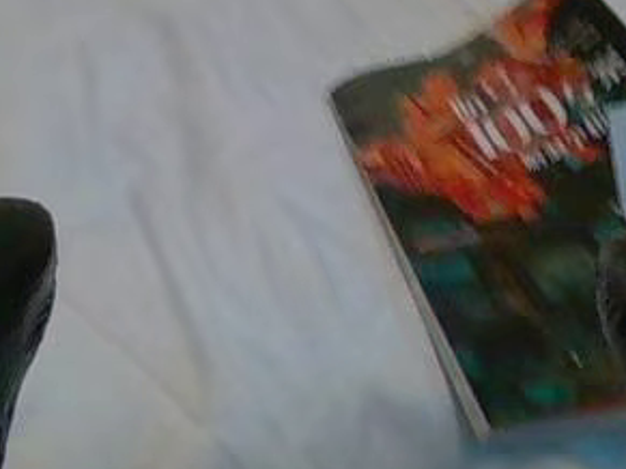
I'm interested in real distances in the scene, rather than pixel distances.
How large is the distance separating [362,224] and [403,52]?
14.2 cm

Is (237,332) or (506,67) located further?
(506,67)

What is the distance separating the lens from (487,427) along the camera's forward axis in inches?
13.85

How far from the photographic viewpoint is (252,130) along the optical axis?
0.437 meters

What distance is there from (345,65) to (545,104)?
11.4cm

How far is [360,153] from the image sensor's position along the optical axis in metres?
0.433

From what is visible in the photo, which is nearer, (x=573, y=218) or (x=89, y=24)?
(x=573, y=218)

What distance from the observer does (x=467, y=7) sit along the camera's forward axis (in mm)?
554

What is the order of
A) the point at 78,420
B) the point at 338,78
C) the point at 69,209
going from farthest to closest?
the point at 338,78, the point at 69,209, the point at 78,420

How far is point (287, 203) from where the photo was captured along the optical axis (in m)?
0.406

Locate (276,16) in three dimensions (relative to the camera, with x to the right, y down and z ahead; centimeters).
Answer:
(-2.2, -13.0, 51.7)

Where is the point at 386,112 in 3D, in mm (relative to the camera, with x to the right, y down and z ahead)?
(37, -62, 450)

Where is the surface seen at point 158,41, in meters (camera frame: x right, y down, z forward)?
(-0.087, -0.107, 0.482)

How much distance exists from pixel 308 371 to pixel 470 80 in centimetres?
18.2

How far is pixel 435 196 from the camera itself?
1.355 feet

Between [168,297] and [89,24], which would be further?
[89,24]

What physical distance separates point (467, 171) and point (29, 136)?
210 mm

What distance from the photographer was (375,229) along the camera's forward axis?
1.324 ft

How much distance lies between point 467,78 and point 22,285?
389 millimetres

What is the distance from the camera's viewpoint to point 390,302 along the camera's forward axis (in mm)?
379

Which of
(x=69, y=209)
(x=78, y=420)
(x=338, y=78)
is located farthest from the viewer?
(x=338, y=78)

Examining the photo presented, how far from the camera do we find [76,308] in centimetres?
35.2

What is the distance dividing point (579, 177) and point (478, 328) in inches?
3.56
